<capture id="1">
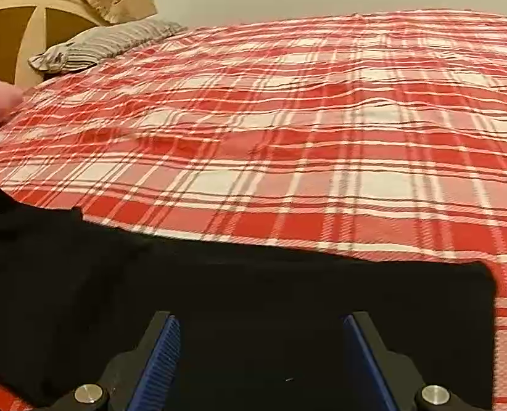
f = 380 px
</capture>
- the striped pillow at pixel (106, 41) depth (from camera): 50.6 inches
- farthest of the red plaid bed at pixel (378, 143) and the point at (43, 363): the red plaid bed at pixel (378, 143)
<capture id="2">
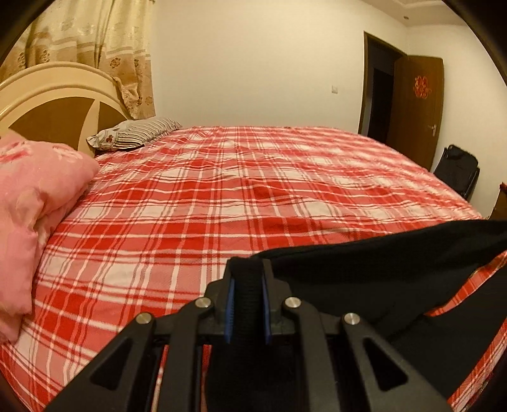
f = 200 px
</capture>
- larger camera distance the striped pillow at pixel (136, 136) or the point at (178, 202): the striped pillow at pixel (136, 136)
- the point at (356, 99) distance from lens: 73.9 inches
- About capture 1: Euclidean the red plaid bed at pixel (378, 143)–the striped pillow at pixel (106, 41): 50.2 inches
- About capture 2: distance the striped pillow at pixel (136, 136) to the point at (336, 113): 87.8 inches
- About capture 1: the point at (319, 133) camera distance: 16.9 inches
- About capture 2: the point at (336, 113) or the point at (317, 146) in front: the point at (317, 146)
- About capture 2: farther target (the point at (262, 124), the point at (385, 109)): the point at (385, 109)
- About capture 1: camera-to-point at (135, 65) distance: 39.9 inches
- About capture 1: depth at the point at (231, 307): 8.7 inches
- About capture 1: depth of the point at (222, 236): 11.8 inches
